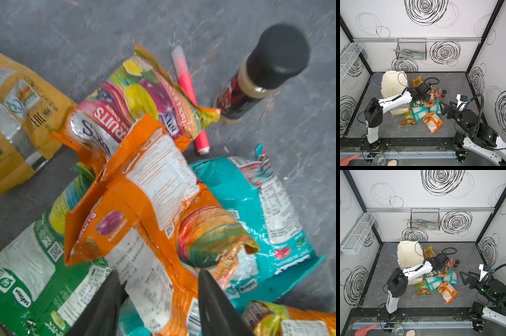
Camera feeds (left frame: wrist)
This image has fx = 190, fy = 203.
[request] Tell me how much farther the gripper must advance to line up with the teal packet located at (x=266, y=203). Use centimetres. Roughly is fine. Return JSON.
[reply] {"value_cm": 9}
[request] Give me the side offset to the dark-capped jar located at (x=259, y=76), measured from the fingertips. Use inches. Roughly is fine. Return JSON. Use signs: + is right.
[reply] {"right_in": 3}
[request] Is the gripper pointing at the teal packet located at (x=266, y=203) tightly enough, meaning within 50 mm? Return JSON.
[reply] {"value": false}
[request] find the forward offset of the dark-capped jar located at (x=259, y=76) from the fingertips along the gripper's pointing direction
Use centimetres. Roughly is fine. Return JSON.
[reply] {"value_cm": 11}
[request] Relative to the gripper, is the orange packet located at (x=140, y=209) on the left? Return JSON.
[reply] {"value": true}
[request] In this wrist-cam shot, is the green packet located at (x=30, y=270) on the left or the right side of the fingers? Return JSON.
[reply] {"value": "left"}
